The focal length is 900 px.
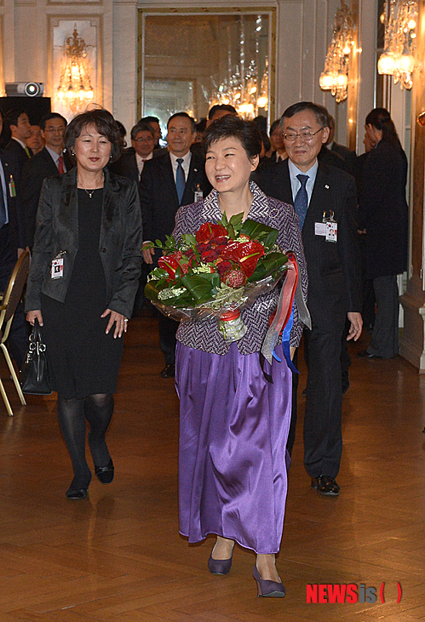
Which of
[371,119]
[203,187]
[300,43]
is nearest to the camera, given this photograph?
[203,187]

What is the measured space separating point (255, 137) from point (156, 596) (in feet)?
5.68

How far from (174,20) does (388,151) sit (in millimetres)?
7078

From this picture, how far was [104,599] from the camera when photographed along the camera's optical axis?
3.21 metres

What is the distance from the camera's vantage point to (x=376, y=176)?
827 cm

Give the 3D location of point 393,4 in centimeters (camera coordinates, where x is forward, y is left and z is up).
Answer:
(848, -171, 289)

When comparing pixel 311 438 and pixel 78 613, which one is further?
pixel 311 438

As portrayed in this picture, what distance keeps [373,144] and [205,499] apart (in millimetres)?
5829

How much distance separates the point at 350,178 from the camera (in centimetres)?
448

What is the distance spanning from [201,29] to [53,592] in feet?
40.0

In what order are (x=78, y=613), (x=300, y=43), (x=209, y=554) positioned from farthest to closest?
(x=300, y=43) > (x=209, y=554) > (x=78, y=613)

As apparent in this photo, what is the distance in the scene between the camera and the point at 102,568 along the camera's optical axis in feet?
11.5

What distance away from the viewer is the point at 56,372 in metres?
4.28

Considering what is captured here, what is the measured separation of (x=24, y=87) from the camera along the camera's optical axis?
1329 centimetres

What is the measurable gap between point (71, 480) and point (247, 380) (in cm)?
181

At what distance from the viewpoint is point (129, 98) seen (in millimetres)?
14125

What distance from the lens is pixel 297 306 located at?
11.1ft

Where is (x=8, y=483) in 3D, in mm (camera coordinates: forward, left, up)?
(4641, 1053, -891)

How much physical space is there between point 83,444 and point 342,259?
5.15ft

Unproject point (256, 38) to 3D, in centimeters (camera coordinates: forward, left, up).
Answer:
(1403, -69, 425)

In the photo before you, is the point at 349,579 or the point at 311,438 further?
the point at 311,438

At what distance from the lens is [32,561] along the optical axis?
3.59 m

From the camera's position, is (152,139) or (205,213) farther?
(152,139)
